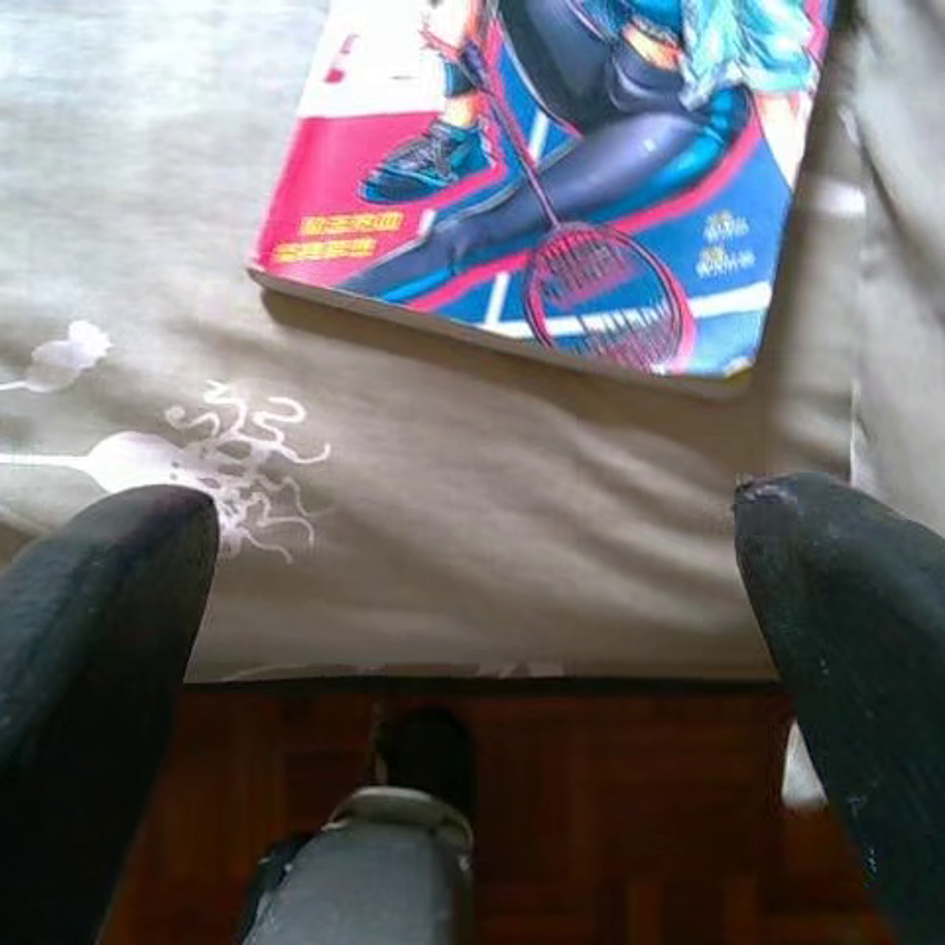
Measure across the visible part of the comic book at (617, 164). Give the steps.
Physical size ≈ 12.0 cm
Opposite edges: (303, 95), (790, 202)
Apparent size = √((790 - 303)² + (202 - 95)²) = 499 px
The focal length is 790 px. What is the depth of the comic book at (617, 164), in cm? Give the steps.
Depth = focal length × physical size / apparent size = 790 × 12.0 / 499 = 19.0 cm
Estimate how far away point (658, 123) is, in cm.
18.7
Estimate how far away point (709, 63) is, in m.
0.188
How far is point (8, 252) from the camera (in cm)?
19.6
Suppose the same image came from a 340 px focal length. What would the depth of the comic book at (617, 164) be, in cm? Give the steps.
Depth = focal length × physical size / apparent size = 340 × 12.0 / 499 = 8.2 cm
